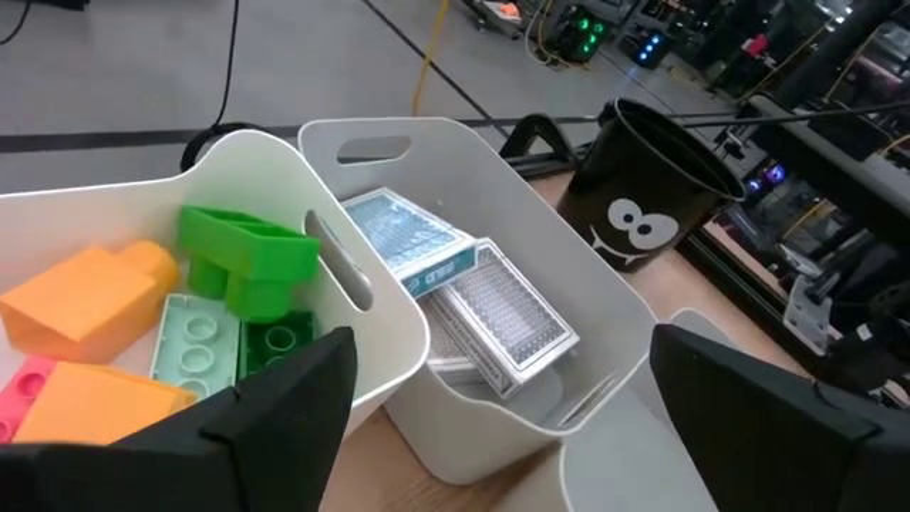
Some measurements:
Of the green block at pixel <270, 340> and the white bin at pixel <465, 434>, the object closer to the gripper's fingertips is the white bin.
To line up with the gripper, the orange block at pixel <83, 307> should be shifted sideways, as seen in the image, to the right.
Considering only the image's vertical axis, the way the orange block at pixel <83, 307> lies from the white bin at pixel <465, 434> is up.
